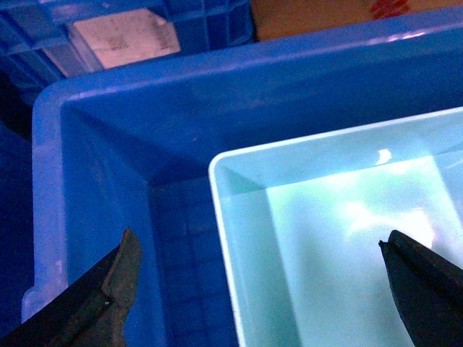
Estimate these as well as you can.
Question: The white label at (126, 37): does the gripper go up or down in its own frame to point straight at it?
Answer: Up

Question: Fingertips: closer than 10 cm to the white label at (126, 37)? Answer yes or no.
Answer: No

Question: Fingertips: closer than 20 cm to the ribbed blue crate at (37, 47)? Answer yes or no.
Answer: No

